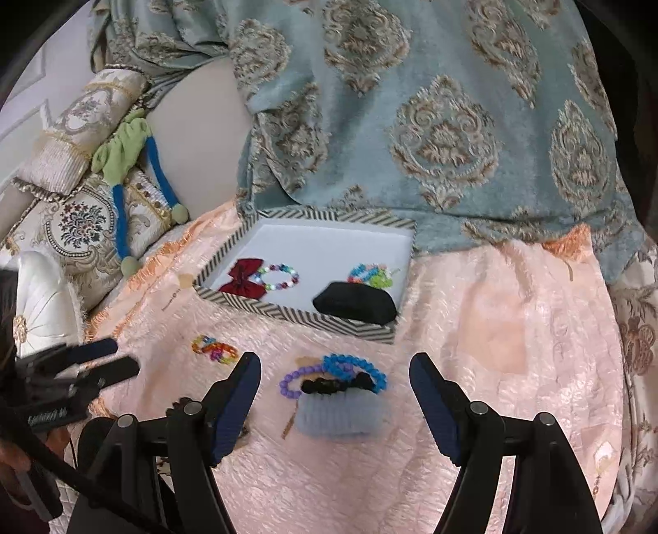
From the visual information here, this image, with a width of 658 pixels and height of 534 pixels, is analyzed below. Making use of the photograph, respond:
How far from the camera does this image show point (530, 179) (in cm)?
30.8

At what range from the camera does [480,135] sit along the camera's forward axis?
32.6cm

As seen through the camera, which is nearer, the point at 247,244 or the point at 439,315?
the point at 439,315

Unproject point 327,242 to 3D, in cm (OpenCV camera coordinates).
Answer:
(-0.7, -8.8, 44.9)

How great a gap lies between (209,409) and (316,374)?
0.219 m

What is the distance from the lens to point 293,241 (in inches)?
18.37

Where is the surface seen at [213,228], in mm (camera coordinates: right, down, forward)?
(-300, -160, 581)

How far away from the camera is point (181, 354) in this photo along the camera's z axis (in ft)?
1.065

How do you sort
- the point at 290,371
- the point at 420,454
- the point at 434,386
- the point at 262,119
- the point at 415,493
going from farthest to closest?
the point at 262,119, the point at 290,371, the point at 420,454, the point at 415,493, the point at 434,386

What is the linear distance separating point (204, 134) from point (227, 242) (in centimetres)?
41.2

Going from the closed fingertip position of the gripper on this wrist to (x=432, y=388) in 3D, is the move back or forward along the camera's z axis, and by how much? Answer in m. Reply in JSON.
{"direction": "back", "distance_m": 0.044}

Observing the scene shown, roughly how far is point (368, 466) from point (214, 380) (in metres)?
0.215

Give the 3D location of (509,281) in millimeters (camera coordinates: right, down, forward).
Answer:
(268, -15, 314)

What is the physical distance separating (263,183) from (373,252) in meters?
0.300

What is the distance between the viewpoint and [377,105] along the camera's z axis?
14.95 inches

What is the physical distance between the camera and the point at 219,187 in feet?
2.200

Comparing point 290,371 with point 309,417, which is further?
point 290,371

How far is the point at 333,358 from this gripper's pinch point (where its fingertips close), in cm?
16.2

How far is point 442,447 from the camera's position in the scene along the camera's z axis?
6.7cm

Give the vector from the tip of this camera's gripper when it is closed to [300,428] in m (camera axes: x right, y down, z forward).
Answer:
(-0.030, 0.094, 0.086)

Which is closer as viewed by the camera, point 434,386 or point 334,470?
point 434,386

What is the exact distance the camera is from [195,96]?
490 mm

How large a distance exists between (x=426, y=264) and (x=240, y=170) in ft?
1.514

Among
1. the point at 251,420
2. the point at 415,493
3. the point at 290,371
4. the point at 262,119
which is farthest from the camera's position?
the point at 262,119

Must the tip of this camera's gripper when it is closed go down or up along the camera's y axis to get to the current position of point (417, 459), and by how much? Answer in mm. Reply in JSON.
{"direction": "down", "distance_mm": 118}

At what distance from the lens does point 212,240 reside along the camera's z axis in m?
0.538

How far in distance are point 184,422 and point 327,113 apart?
50.1 cm
